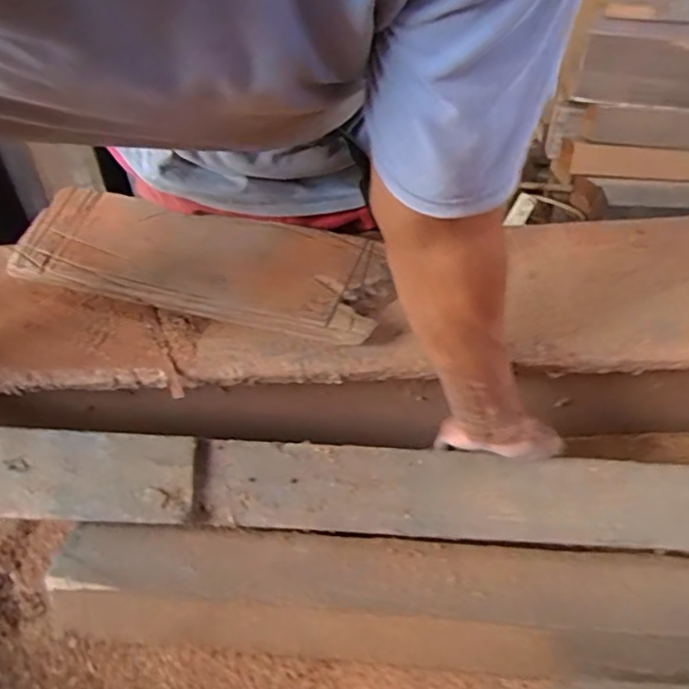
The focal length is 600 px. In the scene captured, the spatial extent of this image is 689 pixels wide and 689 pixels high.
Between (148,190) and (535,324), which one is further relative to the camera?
(148,190)

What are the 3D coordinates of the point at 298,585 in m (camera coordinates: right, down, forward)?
(-0.045, 0.233, 0.580)

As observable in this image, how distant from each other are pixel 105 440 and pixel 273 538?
201 millimetres

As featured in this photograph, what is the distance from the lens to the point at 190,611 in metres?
0.580

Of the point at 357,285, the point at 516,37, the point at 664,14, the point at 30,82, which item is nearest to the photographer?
the point at 516,37

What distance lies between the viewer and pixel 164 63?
10.46 inches

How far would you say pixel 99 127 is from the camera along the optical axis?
0.343m

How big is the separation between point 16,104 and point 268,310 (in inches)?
11.89

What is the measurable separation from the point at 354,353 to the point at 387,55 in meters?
0.321

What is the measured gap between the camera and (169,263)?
2.018 feet

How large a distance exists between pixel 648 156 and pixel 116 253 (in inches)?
44.64

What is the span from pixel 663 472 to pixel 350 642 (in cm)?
35.9

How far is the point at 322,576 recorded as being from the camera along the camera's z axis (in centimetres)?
59.1

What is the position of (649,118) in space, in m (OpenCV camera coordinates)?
(0.636, -0.473, 1.254)

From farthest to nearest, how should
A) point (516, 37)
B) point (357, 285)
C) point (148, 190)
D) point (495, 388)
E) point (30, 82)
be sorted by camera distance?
point (148, 190) > point (357, 285) > point (495, 388) > point (30, 82) > point (516, 37)

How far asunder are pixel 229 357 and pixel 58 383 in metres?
0.168

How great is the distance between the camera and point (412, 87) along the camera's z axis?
280 mm

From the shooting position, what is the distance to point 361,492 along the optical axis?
0.610 meters

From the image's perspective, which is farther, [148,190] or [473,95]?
[148,190]

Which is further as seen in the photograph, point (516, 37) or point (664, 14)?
point (664, 14)

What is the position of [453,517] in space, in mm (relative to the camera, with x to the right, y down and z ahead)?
(108, 172, 598)

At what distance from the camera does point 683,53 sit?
1.207m

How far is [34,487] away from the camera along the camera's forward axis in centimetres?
60.3
